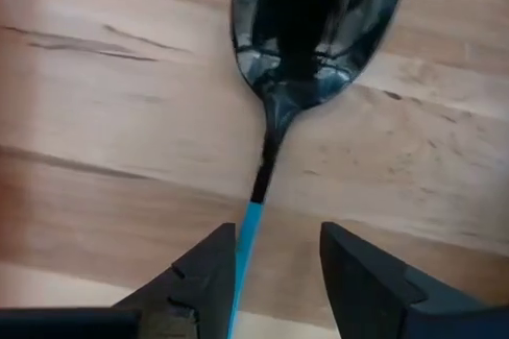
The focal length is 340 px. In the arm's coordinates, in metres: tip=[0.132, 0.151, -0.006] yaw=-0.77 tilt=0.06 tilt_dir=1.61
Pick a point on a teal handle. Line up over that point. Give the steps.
Teal handle: pixel (246, 235)
Going straight down, the gripper lands at: (280, 214)
Offset right in the image ~ -0.012 m
Offset up in the image ~ -0.006 m
Image right, in the arm's axes = (cos(yaw), sin(yaw)) = (cos(-0.77), sin(-0.77)) = (0.718, -0.696)
Image up, in the arm's axes = (-sin(yaw), cos(yaw)) = (0.696, 0.718)
Move = offset right * image right + offset up * image up = -0.012 * (0.718, -0.696) + (-0.006) * (0.696, 0.718) = (-0.013, 0.004) m
Target = tip + move = (0.132, 0.151) + (-0.013, 0.004) = (0.119, 0.155) m
Distance to move = sqrt((-0.013)**2 + 0.004**2) = 0.014 m
Lined up already (within 0.02 m)? 0.014 < 0.02, so yes
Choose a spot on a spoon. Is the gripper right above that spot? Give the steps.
Spoon: pixel (312, 37)
Going straight down, the gripper lands at: (280, 214)
Offset right in the image ~ 0.007 m
Offset up in the image ~ 0.059 m
Image right, in the arm's axes = (cos(yaw), sin(yaw)) = (cos(-0.77), sin(-0.77)) = (0.718, -0.696)
Image up, in the arm's axes = (-sin(yaw), cos(yaw)) = (0.696, 0.718)
Move = offset right * image right + offset up * image up = 0.007 * (0.718, -0.696) + 0.059 * (0.696, 0.718) = (0.046, 0.037) m
Target = tip + move = (0.132, 0.151) + (0.046, 0.037) = (0.178, 0.188) m
Distance to move = sqrt(0.046**2 + 0.037**2) = 0.059 m
Lined up (within 0.02 m)? 0.059 >= 0.02, so no
